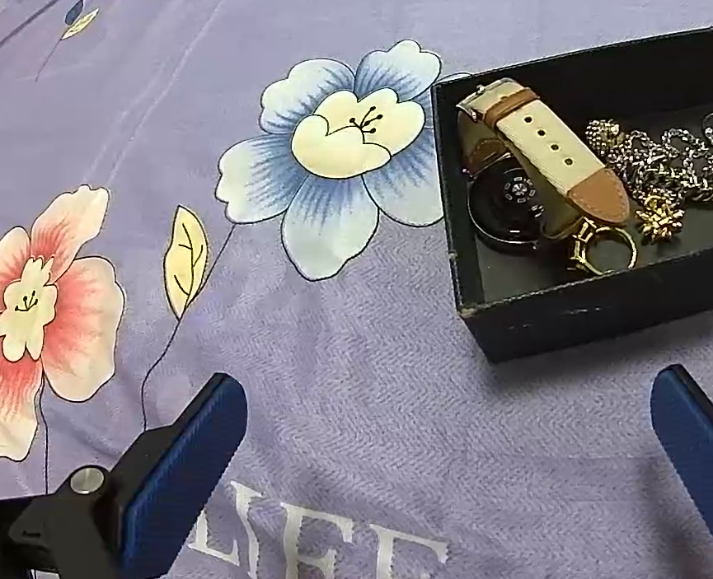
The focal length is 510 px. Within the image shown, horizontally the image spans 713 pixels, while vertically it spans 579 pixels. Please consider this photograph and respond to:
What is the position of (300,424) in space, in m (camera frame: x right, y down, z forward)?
(-0.020, 0.047, 0.170)

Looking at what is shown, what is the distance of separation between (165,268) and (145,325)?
3.0 centimetres

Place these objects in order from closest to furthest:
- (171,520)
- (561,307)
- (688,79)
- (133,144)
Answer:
(171,520) < (561,307) < (688,79) < (133,144)

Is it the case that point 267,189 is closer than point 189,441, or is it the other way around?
point 189,441

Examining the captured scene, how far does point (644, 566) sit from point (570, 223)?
111 mm

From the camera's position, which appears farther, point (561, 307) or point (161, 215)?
point (161, 215)

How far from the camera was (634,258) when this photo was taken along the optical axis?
0.504ft

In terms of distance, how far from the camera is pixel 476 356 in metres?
0.164

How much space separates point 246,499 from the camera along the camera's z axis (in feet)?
0.515

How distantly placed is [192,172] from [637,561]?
26.0cm

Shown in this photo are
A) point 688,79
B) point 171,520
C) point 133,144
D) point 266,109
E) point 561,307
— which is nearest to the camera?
point 171,520

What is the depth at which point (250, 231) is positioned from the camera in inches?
8.79

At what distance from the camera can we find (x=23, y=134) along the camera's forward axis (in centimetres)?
34.7

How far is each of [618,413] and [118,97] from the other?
0.357 meters

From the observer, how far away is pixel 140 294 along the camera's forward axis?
226 millimetres

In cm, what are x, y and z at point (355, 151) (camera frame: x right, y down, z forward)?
(-0.1, -6.3, 22.5)

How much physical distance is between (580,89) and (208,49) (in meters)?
0.252

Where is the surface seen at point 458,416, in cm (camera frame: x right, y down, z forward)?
(3.2, 4.1, 15.7)

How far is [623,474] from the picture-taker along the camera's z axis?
13.0cm

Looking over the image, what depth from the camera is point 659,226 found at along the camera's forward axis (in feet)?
0.495

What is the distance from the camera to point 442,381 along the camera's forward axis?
0.538ft

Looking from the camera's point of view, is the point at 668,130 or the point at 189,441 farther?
the point at 668,130

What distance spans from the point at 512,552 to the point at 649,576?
0.043m
